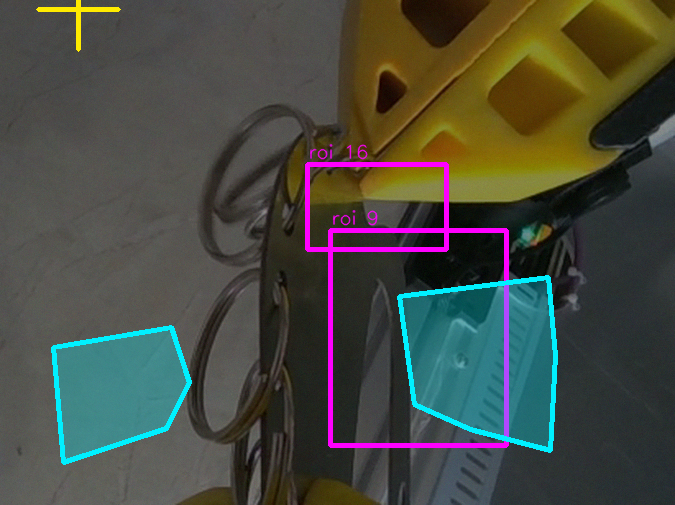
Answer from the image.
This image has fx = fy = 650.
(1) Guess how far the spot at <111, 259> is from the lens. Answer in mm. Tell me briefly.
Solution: 364 millimeters.
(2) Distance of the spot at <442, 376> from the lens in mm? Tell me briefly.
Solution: About 446 millimeters.
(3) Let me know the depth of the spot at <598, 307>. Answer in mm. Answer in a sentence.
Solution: That's 557 millimeters.
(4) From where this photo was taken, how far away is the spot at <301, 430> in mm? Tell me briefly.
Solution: Around 85 millimeters.
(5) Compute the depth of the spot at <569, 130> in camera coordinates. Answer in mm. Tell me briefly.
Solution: 101 millimeters from the camera.
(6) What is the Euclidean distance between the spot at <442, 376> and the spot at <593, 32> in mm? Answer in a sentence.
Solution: That's roughly 369 millimeters.
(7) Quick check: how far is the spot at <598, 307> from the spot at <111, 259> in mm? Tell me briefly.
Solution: Around 400 millimeters, point to point.
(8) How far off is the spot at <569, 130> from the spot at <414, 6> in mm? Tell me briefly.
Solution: About 31 millimeters.
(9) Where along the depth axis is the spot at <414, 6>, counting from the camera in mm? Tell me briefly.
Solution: Maybe 106 millimeters.
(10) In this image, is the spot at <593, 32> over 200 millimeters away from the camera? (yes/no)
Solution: no
